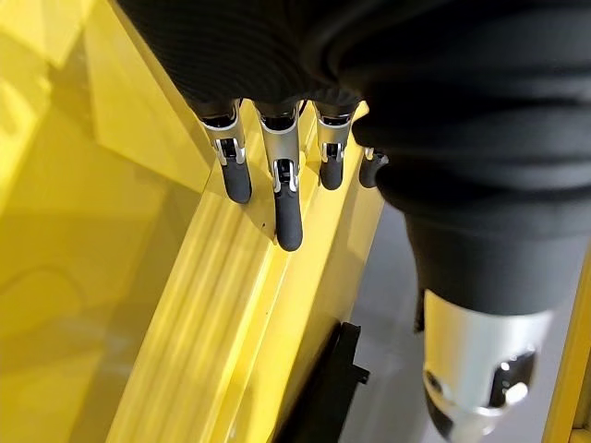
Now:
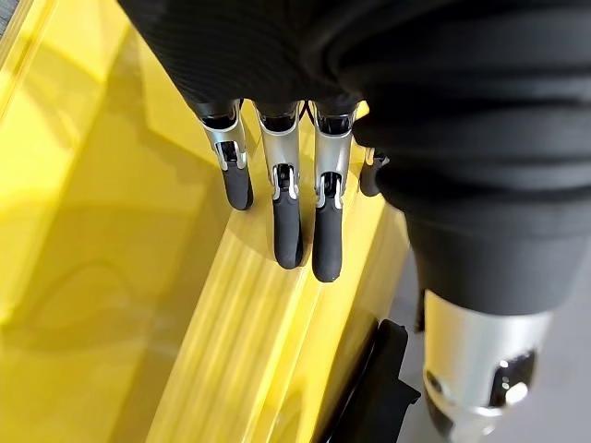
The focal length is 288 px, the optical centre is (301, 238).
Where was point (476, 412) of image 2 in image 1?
on the gripper
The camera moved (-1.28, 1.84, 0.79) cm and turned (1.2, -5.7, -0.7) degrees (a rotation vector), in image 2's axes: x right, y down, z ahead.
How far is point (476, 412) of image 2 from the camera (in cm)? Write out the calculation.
Same point in image 1: it moves with the camera, so can't triangulate
Estimated depth ≈ 7.1 cm
